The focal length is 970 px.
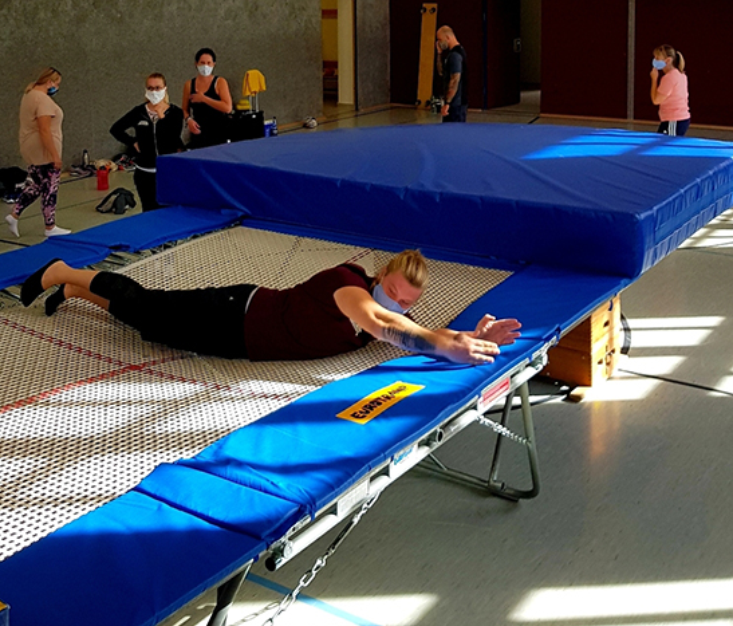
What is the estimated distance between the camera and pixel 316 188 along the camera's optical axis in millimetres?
5595

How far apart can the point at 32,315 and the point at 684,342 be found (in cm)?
353

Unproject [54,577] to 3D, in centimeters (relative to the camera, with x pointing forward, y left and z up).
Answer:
(239, 77, -65)

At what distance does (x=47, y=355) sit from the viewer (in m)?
3.93

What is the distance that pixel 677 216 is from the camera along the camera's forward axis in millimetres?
4985

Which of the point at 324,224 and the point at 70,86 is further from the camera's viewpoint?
the point at 70,86

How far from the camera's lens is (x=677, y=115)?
29.5 feet

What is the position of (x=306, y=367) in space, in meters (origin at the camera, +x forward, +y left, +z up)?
(3.81, 0.24, -0.22)

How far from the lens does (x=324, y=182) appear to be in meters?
5.55

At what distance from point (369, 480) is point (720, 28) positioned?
1129 centimetres

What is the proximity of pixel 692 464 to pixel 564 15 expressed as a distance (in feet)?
35.2

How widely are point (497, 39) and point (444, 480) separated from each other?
12.1 meters

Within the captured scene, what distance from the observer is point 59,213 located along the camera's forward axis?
29.2 feet

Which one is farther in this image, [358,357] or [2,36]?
[2,36]

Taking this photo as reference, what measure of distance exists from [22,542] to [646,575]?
2148 mm

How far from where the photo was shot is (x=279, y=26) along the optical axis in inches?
525

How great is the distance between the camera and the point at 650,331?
5.78 m

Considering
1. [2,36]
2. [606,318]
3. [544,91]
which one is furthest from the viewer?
[544,91]

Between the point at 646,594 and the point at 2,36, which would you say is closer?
the point at 646,594

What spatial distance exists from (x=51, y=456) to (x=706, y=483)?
2.64 metres

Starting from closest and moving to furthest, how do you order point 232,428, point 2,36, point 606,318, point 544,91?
point 232,428, point 606,318, point 2,36, point 544,91

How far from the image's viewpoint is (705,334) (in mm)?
5675

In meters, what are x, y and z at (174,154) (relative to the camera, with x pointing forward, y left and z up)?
(6.25, 1.23, 1.02)
